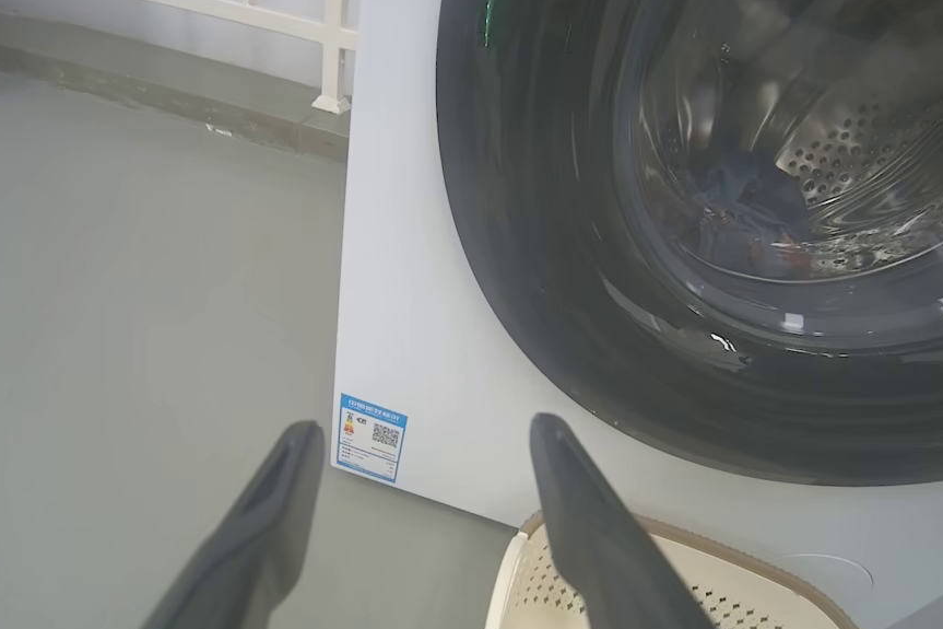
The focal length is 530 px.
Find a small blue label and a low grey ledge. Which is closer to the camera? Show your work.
Small blue label: at (370, 426), depth ≈ 50.2 cm
Low grey ledge: at (254, 108), depth ≈ 100.8 cm
Comparison: 50.2 < 100.8
Closer: small blue label
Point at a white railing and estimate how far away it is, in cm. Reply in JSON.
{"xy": [337, 37], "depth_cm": 95.7}
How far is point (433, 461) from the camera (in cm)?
50.8
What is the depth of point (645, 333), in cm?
34.2
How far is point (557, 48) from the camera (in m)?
0.269
